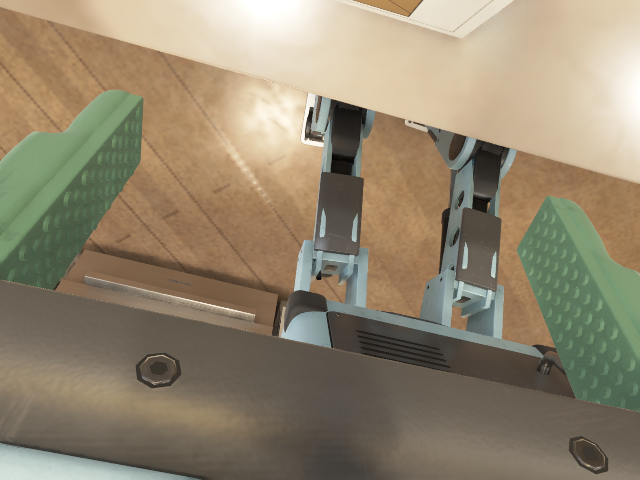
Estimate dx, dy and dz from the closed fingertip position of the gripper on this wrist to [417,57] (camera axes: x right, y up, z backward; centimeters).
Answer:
(6.4, 11.4, -24.0)

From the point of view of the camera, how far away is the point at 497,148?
89.9 centimetres

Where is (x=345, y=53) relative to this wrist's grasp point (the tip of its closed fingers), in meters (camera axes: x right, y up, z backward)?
(0.012, 0.117, -0.241)

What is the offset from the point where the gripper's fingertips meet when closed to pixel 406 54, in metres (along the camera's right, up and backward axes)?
(0.055, 0.116, -0.239)

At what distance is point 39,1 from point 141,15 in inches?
2.82

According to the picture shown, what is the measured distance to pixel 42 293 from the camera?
0.06 metres

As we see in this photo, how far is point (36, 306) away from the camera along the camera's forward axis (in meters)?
0.06

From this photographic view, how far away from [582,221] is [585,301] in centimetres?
2.8

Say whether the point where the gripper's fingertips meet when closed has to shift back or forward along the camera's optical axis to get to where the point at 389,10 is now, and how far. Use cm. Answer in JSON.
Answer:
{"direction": "forward", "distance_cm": 20.8}

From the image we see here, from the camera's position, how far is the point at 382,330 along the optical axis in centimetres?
56.9

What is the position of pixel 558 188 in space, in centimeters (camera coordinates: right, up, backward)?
(64.8, 14.0, -148.2)

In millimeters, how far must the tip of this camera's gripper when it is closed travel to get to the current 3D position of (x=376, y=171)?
1349

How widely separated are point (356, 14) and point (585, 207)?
1.34m

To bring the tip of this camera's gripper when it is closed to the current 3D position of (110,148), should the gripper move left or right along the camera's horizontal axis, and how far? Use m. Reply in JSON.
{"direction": "left", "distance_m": 0.054}

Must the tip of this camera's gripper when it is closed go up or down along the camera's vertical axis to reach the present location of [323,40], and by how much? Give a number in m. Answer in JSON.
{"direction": "up", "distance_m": 0.125}

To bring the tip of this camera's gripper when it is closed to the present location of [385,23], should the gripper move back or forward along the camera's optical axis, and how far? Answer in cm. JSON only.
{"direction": "forward", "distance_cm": 22.8}

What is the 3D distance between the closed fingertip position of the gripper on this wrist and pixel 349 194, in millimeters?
656

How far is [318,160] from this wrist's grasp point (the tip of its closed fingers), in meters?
1.33

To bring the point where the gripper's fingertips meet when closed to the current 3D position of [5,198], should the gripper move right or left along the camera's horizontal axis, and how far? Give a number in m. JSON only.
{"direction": "left", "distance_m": 0.061}

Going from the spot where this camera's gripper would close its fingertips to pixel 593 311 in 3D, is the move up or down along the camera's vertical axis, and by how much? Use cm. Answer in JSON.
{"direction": "down", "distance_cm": 3.3}
